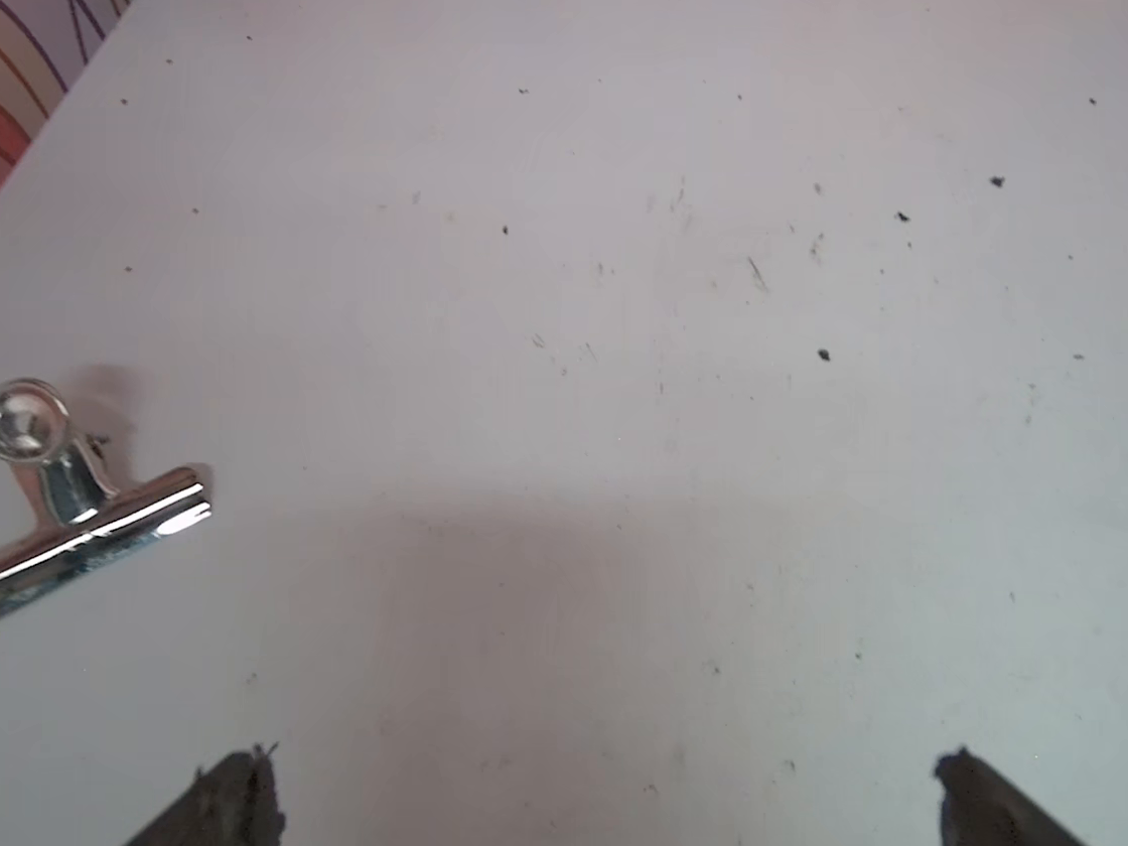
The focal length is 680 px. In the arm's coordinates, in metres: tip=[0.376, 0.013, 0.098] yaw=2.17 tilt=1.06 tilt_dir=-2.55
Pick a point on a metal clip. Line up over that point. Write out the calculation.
Metal clip: pixel (81, 509)
Going straight down, the gripper lands at: (582, 838)
Error right in the picture ≈ -0.147 m
Error up in the picture ≈ 0.076 m
Picture right, in the arm's axes = (cos(yaw), sin(yaw)) = (cos(2.17), sin(2.17)) = (-0.564, 0.826)
Picture up, in the arm's axes = (-sin(yaw), cos(yaw)) = (-0.826, -0.564)
Move = error right · picture right + error up · picture up = -0.147 · (-0.564, 0.826) + 0.076 · (-0.826, -0.564) = (0.020, -0.164) m
Target = tip + move = (0.376, 0.013) + (0.020, -0.164) = (0.396, -0.151) m
Distance to move = √(0.020² + (-0.164)²) = 0.165 m
Lined up before the move (within 0.02 m)? 0.165 ≥ 0.02, so no
